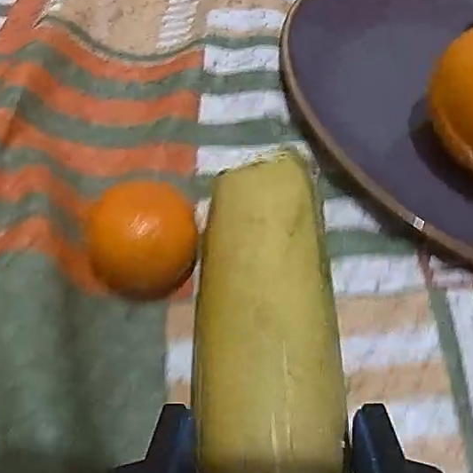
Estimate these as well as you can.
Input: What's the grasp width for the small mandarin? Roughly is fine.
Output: 35 mm
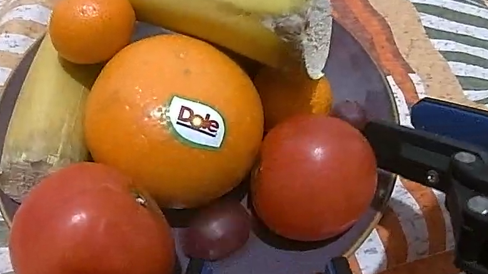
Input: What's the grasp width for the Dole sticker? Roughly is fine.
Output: 14 mm
